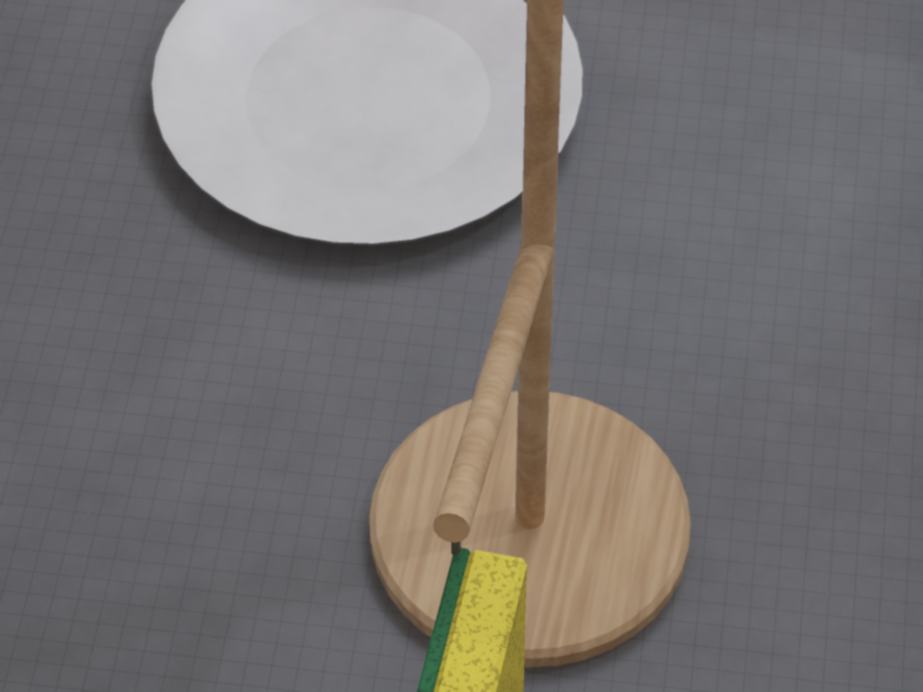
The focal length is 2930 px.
| the plate seen at (353, 111) range from camera | 1.54 m |
| d(the spot at pixel (437, 74), the plate seen at (353, 111)) | 0.05 m |
| depth to the spot at pixel (449, 477) | 1.08 m |
